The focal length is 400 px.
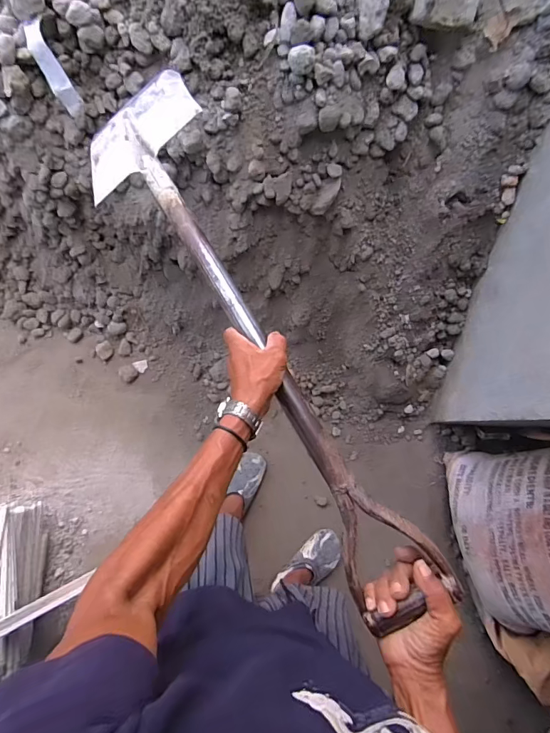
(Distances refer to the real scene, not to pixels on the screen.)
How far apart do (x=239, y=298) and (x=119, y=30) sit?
712 millimetres

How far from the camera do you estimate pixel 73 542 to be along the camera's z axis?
126.3 cm

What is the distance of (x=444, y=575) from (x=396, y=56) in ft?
3.207

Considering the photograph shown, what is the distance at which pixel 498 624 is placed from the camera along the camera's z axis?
4.251 feet

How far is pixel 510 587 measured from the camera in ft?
3.671

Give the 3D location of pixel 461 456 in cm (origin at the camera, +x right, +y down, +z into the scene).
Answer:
(59.6, 28.6, 132.3)

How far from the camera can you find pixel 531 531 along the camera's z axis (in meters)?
1.076

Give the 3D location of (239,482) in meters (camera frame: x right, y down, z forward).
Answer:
(-0.115, 0.362, 1.287)

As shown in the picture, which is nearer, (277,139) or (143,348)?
(277,139)

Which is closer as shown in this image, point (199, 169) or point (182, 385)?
point (199, 169)

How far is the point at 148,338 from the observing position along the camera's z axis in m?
1.356

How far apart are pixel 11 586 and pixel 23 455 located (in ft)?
1.332

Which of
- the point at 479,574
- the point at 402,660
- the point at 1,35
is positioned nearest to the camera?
the point at 402,660

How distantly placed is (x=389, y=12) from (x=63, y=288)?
115.9 cm

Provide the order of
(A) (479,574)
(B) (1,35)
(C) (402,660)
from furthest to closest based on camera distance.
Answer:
(A) (479,574) → (B) (1,35) → (C) (402,660)

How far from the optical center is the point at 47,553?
1212 mm

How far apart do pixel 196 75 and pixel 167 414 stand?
0.959 metres

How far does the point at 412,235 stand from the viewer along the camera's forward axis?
1100mm

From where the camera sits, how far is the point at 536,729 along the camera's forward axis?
1321mm

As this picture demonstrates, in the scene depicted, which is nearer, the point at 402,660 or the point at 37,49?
the point at 402,660

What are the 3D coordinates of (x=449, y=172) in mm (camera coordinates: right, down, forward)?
(443, -497, 1015)

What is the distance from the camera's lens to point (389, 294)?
3.893 feet

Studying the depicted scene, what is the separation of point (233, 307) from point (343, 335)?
0.769 m
